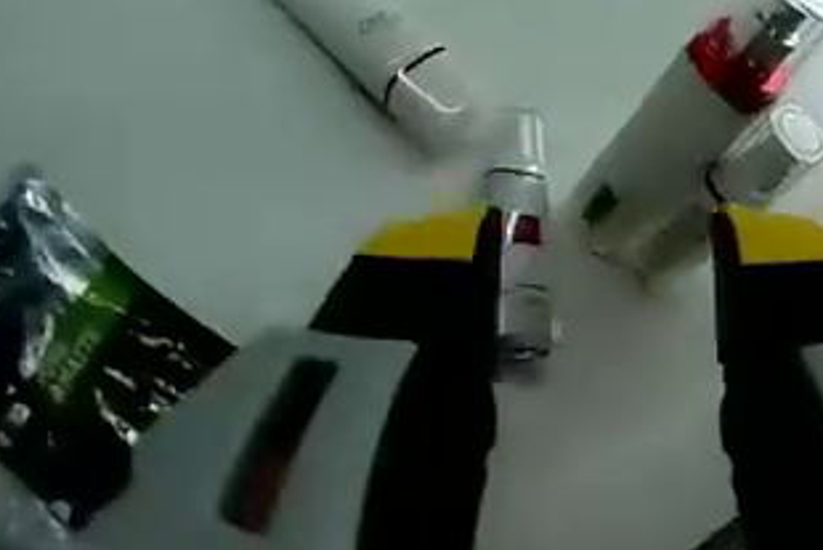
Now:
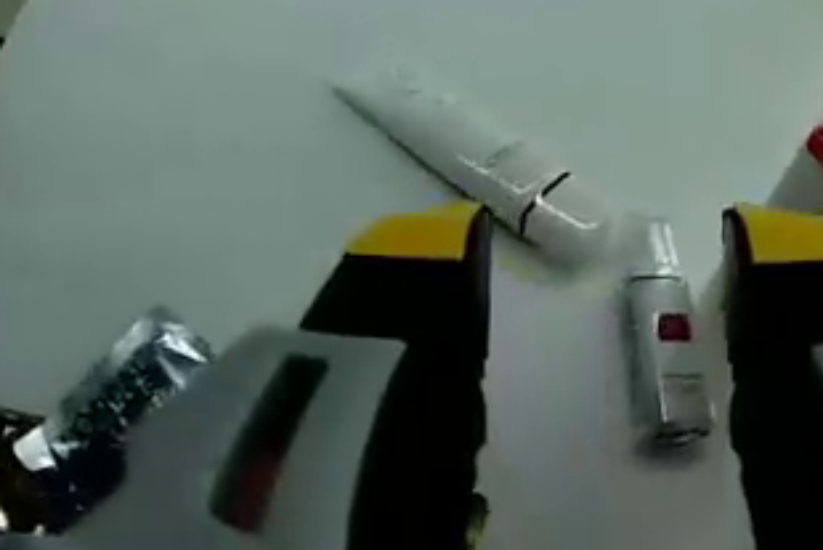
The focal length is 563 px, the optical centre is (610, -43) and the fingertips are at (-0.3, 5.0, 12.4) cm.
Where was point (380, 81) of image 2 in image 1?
out of view
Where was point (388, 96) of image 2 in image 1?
out of view
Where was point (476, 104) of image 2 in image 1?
out of view
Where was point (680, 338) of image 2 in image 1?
[531, 242]
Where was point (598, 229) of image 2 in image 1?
[461, 115]
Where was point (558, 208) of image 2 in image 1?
[421, 87]
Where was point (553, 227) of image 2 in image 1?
[415, 106]
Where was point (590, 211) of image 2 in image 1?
[455, 93]
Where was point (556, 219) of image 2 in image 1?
[418, 98]
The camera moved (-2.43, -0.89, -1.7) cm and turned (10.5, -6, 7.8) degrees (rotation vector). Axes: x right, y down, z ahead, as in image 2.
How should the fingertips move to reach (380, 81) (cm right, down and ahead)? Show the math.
Match in image 1: out of view, so can't triangulate
Depth by eye ≈ 33.4 cm
Right of the camera ≈ -14.8 cm
Down from the camera ≈ 7.9 cm
From the fingertips = (right, down, depth) − fingertips = (-14.8, 7.9, 33.4) − (-0.3, 5.0, 12.4) = (-14.5, 2.9, 21.0) cm
Would closing now pinch that exact spot? no
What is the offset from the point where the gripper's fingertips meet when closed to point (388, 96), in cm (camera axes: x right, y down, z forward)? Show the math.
Match in image 1: out of view, so can't triangulate
Depth by eye ≈ 31.8 cm
Right of the camera ≈ -13.6 cm
Down from the camera ≈ 8.5 cm
From the fingertips = (right, down, depth) − fingertips = (-13.6, 8.5, 31.8) − (-0.3, 5.0, 12.4) = (-13.3, 3.5, 19.4) cm
Would closing now pinch that exact spot? no
